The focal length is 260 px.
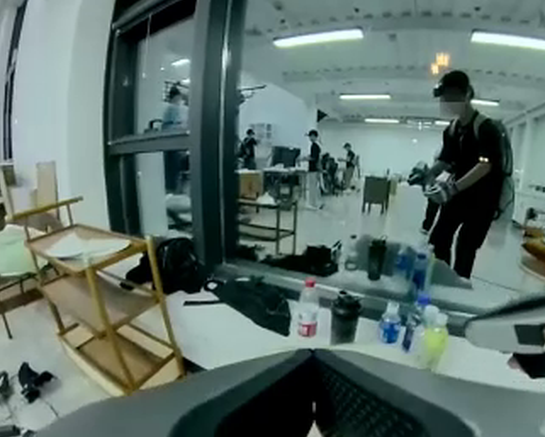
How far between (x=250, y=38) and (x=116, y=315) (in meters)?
3.855

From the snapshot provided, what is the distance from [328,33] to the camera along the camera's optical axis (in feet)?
8.556

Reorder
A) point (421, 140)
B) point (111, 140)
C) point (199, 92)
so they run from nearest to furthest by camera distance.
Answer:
point (199, 92) < point (111, 140) < point (421, 140)

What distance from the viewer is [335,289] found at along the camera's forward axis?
1.036 meters

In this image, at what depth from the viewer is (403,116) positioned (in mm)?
4200

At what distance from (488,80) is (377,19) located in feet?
8.791

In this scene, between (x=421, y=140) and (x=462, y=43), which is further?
(x=421, y=140)

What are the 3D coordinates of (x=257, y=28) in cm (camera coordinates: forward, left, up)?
(312.6, 29.2, 259.9)

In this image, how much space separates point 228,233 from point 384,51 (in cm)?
393.6

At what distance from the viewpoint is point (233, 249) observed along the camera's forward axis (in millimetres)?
1352

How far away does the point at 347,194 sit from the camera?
472.0 cm

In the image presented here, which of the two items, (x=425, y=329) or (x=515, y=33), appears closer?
(x=425, y=329)

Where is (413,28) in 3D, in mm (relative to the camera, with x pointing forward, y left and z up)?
(2375, -1570, 2317)

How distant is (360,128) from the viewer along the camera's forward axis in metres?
4.693

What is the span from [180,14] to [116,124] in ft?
2.569

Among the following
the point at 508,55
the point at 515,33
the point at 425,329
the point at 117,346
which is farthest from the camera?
the point at 508,55

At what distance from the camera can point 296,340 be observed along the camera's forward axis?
2.582 ft

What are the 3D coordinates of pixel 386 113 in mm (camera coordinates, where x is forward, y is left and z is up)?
(4334, -2075, 2024)

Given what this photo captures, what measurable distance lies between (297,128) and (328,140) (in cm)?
66.8

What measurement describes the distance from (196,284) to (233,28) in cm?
121.5

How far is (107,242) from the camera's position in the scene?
868 mm

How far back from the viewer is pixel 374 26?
2.597 m

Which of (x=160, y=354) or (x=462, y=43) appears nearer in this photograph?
(x=160, y=354)
